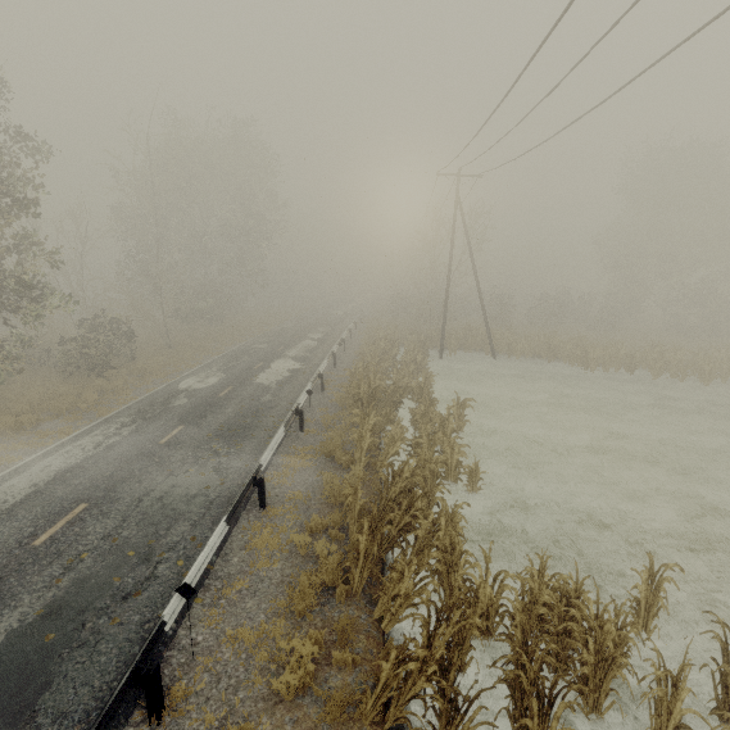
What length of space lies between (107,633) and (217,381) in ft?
49.5

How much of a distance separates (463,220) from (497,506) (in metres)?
20.1

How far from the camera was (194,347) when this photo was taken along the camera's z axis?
1173 inches

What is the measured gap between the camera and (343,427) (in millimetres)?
15817

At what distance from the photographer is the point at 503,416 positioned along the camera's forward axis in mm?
18726

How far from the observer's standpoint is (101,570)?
27.3 feet

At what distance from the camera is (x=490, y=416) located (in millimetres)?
18744

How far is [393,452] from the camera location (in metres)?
12.9

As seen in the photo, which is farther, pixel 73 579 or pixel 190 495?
pixel 190 495

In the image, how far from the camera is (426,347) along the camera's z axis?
1078 inches

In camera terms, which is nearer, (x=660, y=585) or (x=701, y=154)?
(x=660, y=585)

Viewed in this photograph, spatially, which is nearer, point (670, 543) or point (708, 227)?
point (670, 543)

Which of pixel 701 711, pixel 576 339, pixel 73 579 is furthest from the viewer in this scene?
pixel 576 339

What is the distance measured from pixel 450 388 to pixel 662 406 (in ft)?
33.5

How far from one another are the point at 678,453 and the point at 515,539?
9.08 meters

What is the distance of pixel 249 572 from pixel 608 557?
8.20 metres

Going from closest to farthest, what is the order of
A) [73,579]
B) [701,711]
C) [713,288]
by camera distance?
[701,711], [73,579], [713,288]

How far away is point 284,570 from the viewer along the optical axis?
8.63 metres

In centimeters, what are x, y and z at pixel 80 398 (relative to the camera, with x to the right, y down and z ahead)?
(-1321, 152, 1953)

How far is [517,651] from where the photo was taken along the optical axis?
5815mm
